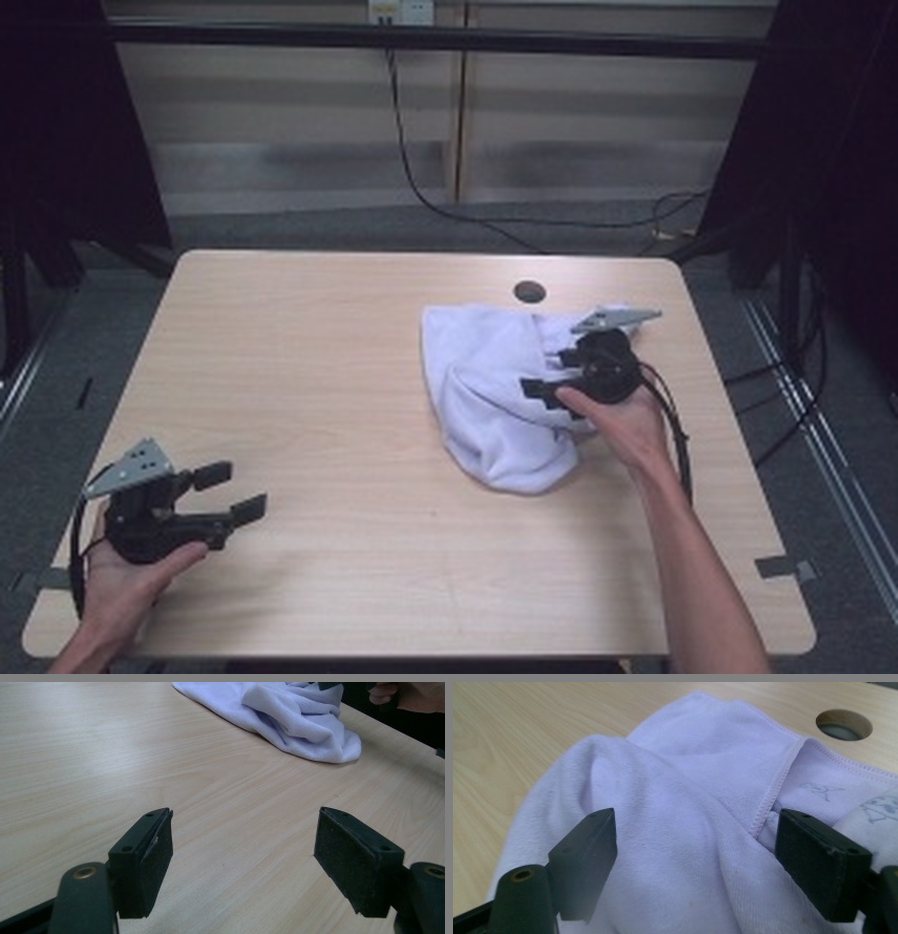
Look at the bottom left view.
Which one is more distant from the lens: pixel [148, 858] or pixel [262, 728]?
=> Pixel [262, 728]
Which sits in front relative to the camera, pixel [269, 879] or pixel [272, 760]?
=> Pixel [269, 879]
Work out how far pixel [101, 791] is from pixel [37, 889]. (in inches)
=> About 3.4 inches
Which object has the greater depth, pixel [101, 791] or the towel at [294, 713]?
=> The towel at [294, 713]
